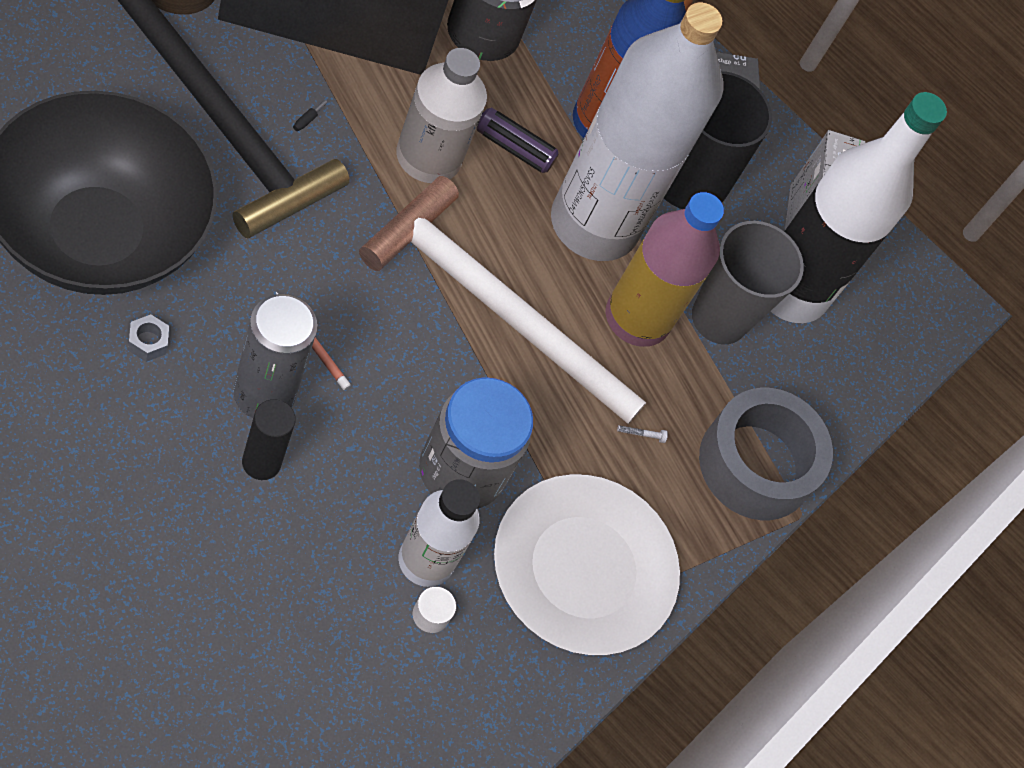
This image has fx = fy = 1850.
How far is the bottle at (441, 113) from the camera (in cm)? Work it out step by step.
Actual size ≈ 6.1 cm
Endpoints: (411, 103), (476, 126)
Size in the image = √((476 - 411)² + (126 - 103)²) = 69 px
Depth = focal length · actual size / size in the image = 1850 · 6.1 / 69 = 163.6 cm
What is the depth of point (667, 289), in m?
1.604
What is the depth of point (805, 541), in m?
2.601
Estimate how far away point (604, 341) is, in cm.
168.8
